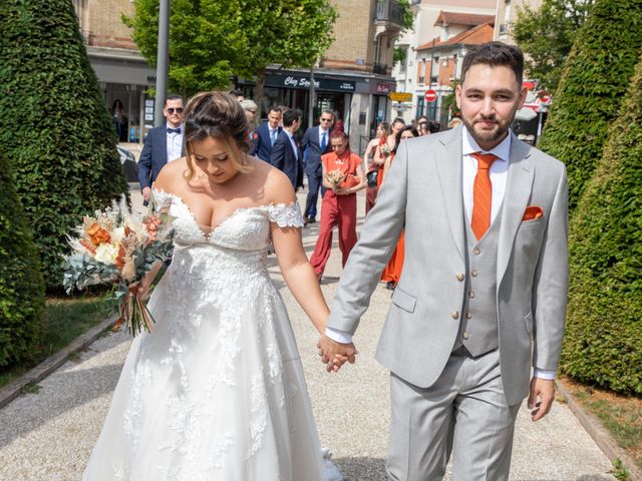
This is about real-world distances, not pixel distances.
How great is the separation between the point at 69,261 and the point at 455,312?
1.63 m

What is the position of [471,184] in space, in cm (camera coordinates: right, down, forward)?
(60, -22, 329)

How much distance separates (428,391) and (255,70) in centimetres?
3056

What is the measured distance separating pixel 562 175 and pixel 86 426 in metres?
3.54

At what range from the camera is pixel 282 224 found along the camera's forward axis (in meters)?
3.86

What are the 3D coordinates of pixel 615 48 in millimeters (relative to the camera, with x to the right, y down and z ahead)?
(2836, -1851, 7965)

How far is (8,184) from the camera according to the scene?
21.0 feet

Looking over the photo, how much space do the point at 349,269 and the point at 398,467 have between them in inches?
32.7

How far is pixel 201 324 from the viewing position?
378cm

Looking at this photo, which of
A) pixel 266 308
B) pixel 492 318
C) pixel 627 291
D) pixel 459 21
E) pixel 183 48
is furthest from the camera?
pixel 459 21

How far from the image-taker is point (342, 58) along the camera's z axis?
4819cm

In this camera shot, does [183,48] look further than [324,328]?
Yes

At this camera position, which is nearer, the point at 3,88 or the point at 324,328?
the point at 324,328

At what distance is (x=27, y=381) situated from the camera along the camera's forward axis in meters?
5.99

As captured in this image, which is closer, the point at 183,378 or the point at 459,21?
the point at 183,378

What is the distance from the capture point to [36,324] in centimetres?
620

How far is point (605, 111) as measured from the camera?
8.09m

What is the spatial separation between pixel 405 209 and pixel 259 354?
101 centimetres

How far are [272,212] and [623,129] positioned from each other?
3796mm

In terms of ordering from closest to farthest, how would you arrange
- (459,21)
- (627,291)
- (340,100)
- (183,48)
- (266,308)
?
1. (266,308)
2. (627,291)
3. (183,48)
4. (340,100)
5. (459,21)

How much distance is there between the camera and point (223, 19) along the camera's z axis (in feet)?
95.7

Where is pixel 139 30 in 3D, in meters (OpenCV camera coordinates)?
(-6.26, -7.26, 28.56)

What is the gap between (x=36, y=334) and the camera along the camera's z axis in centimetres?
623
